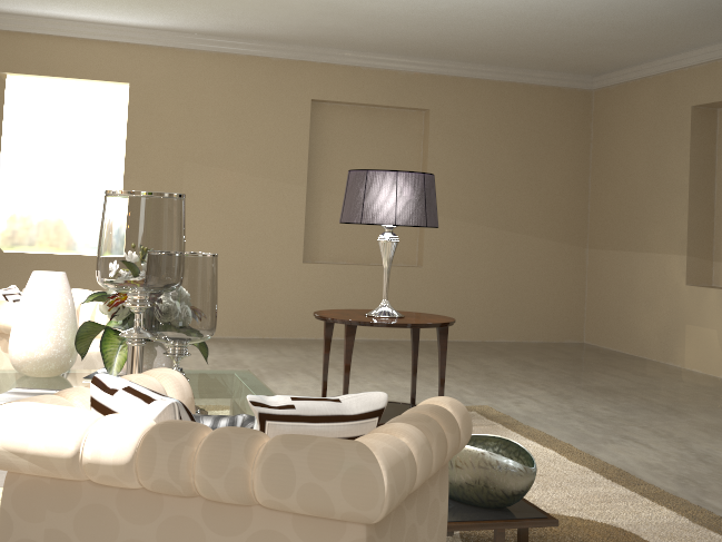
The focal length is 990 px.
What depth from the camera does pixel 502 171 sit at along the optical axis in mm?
8447

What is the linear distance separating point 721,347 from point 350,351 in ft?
11.6

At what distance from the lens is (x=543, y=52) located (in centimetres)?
762

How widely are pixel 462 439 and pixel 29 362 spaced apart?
2053 millimetres

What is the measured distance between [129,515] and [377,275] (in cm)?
635

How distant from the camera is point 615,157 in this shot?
8269mm

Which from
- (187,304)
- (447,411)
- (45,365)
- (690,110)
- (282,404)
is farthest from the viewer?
(690,110)

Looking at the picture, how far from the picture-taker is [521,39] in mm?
7141

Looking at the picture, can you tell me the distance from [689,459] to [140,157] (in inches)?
191

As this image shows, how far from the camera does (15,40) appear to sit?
24.0ft

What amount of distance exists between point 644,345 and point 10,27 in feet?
17.9

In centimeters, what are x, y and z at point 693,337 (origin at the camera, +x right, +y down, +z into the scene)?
(242, 48, 719)

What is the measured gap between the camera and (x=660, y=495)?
11.9 feet

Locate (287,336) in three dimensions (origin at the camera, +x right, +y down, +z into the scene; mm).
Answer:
(-587, 519, 8017)

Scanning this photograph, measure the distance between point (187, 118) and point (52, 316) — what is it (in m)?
4.25

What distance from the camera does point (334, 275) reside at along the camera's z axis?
8091mm

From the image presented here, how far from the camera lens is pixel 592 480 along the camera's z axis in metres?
3.80

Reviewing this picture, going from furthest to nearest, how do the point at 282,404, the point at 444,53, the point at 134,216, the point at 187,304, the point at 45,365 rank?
the point at 444,53 → the point at 45,365 → the point at 187,304 → the point at 134,216 → the point at 282,404

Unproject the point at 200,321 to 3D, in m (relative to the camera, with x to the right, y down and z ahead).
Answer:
(-0.49, 0.15, 3.07)

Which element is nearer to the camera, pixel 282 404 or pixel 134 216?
pixel 282 404

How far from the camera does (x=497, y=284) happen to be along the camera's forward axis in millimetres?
8496

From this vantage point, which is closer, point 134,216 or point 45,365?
point 134,216

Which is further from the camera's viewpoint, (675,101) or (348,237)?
(348,237)
